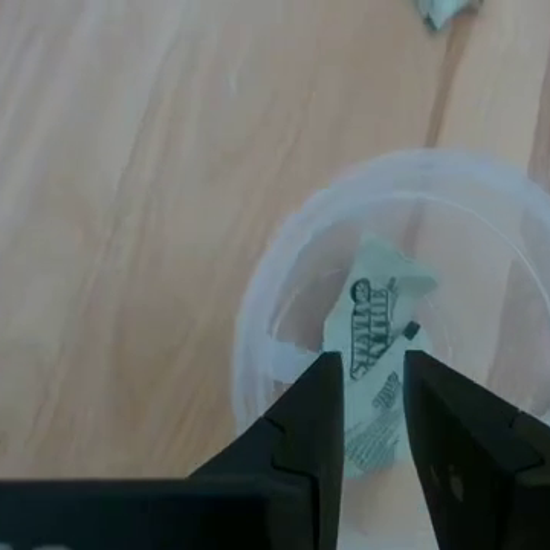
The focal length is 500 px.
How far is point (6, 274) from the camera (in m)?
0.131
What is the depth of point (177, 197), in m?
0.149
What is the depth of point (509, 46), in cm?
20.4
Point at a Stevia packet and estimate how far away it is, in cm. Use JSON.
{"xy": [375, 306], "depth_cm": 16.0}
